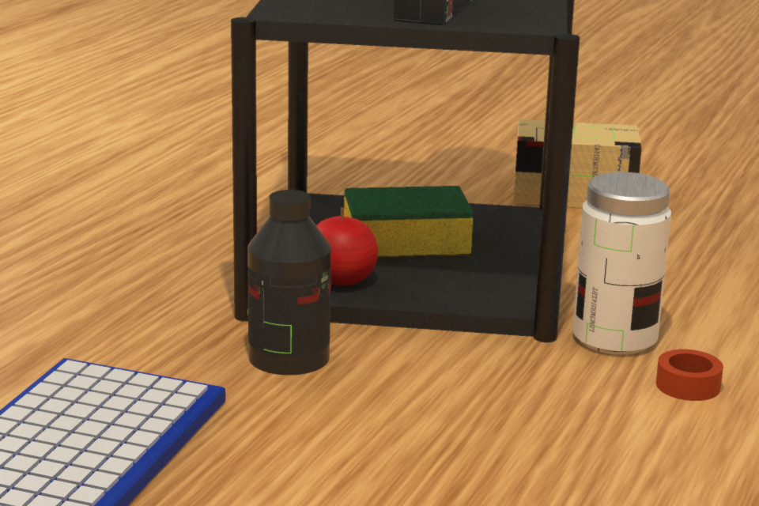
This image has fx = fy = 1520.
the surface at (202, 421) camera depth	105.0 centimeters
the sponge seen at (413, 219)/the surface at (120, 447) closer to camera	the surface at (120, 447)
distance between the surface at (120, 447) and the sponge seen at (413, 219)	40.0 centimeters
